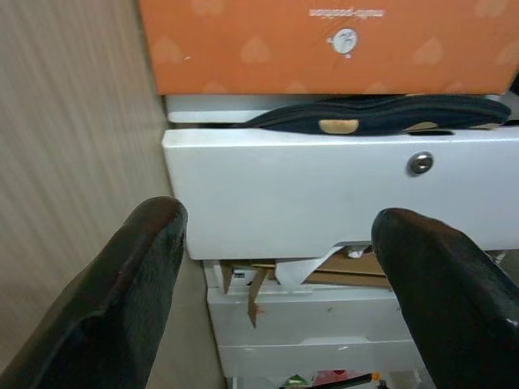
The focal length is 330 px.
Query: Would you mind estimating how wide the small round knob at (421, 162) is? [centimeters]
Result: 2.2 centimeters
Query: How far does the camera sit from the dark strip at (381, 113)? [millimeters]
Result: 257 millimeters
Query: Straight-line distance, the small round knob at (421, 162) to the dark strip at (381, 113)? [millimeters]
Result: 60 millimeters
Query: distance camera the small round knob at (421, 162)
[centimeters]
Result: 28.0 centimeters
